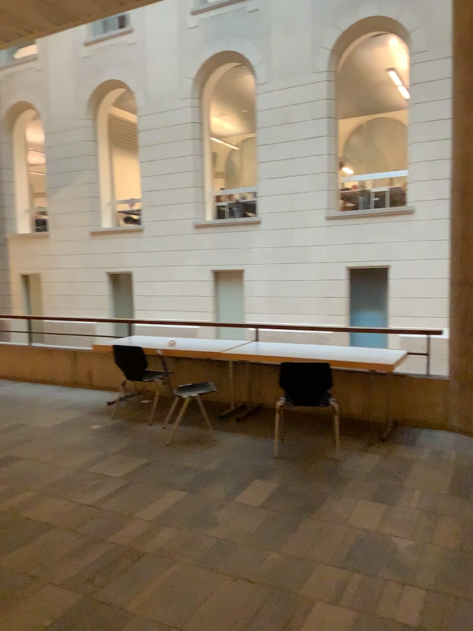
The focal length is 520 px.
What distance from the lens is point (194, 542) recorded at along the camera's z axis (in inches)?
119

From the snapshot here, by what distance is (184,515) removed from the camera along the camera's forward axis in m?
3.36

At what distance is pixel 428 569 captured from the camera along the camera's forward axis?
2713 mm

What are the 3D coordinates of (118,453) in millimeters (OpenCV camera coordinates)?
(-1023, 1200, 4488)

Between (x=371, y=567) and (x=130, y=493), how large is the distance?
1747mm

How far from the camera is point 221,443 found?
472 cm

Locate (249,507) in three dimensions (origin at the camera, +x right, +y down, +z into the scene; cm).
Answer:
(7, 128, 344)

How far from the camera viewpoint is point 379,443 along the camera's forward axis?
4586 mm

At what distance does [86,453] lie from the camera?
4.49 metres

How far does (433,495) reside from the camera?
3.57 m

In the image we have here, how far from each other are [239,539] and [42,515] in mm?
1318

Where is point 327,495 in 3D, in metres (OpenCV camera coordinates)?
(0.62, 1.25, 3.59)

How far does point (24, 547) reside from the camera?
9.84 feet

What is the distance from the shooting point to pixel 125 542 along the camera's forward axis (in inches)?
119
